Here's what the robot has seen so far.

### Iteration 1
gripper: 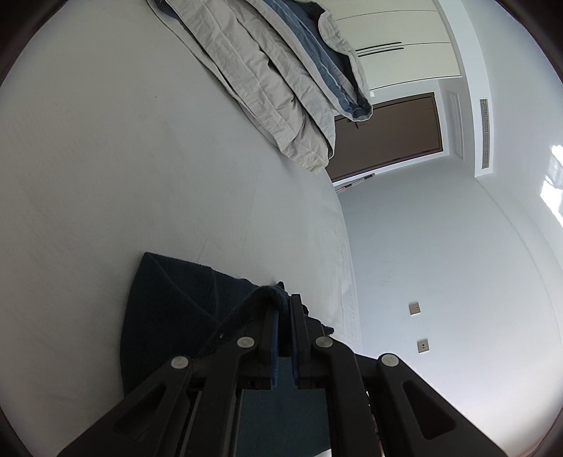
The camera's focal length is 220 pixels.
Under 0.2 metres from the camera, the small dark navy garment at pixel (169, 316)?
yes
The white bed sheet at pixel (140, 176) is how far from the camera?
It's 0.169 metres away.

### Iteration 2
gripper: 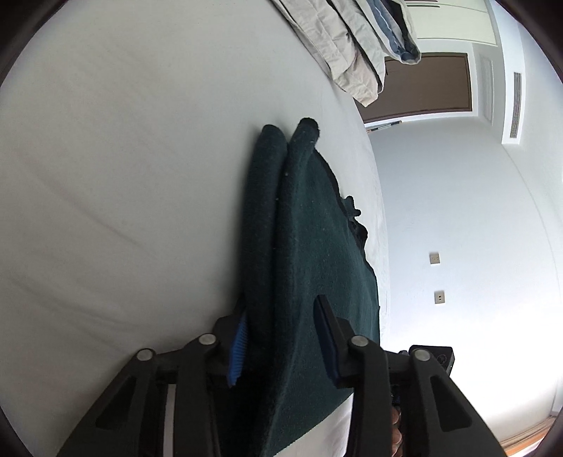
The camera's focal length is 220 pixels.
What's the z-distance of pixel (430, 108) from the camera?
It's about 1.871 metres away.
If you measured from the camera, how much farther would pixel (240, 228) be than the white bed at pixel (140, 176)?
Something like 0.049 metres.
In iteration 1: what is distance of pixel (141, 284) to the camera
I'd say 0.139 metres.
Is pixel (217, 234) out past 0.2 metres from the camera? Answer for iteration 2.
no
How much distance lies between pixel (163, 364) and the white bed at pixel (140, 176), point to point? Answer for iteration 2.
Around 0.071 metres.
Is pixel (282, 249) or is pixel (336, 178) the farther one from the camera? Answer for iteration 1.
I'd go with pixel (336, 178).
